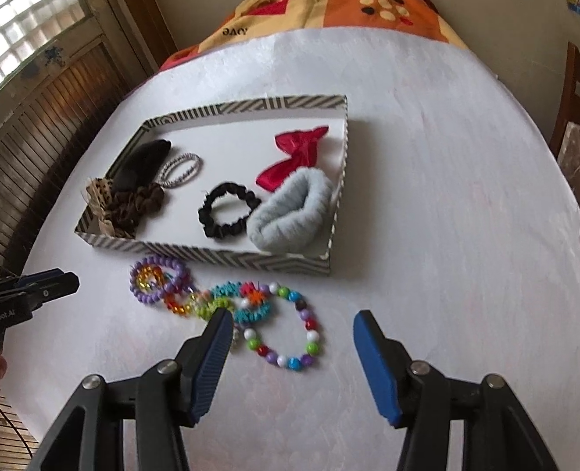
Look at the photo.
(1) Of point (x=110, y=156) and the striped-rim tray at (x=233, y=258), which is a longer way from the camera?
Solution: Point (x=110, y=156).
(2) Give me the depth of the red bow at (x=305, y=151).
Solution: 249 millimetres.
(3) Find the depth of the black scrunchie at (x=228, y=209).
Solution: 277 millimetres.
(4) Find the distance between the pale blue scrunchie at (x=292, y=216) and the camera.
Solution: 203 millimetres.
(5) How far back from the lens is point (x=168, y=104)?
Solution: 430 millimetres.
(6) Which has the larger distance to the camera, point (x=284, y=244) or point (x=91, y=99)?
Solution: Point (x=91, y=99).
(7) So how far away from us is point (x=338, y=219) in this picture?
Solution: 248 millimetres.
